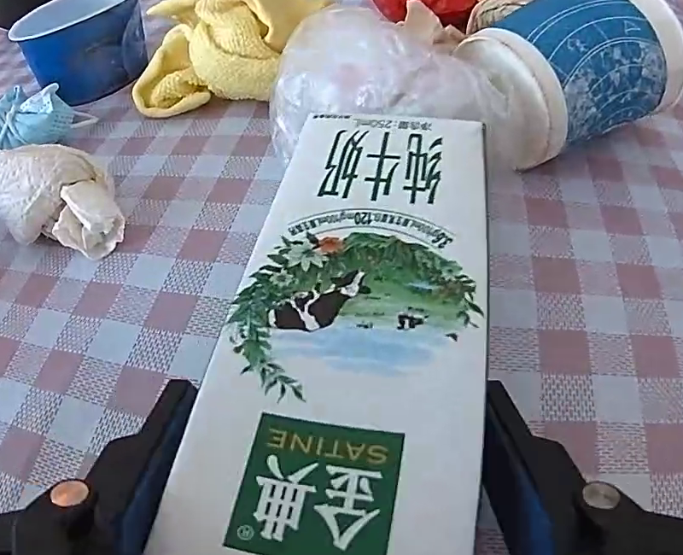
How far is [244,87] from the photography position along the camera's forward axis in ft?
0.706

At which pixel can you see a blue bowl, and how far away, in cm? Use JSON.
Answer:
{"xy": [88, 36], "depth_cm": 23.2}

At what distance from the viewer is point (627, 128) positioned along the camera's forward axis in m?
0.207

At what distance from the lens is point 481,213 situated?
0.119 meters

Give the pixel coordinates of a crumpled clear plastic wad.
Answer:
[370,75]

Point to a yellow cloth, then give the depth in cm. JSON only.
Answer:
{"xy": [224, 41], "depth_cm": 20.6}

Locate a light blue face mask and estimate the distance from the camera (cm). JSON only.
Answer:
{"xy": [7, 121], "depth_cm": 20.7}

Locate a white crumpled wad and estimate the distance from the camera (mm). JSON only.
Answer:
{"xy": [49, 198], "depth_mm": 162}

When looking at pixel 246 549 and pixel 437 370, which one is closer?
pixel 246 549

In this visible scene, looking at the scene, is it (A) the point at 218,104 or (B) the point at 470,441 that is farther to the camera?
(A) the point at 218,104

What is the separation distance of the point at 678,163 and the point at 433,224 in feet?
0.483

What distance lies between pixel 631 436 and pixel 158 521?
0.369 ft

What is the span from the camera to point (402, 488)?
0.263 ft

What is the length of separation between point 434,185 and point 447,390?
5.5 cm

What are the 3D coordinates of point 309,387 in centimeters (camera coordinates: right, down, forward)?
(-0.6, 2.0, 9.3)

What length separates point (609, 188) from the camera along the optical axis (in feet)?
0.593

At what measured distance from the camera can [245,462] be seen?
0.275 feet

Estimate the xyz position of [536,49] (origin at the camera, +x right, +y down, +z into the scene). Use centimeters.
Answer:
(6.5, -7.5, 15.3)

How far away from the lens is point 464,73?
158 millimetres

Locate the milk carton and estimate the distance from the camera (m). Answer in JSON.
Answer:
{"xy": [351, 348], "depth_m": 0.098}

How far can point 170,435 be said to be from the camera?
91mm

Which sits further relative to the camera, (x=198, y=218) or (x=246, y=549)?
(x=198, y=218)

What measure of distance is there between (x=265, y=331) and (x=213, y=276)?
0.231 feet
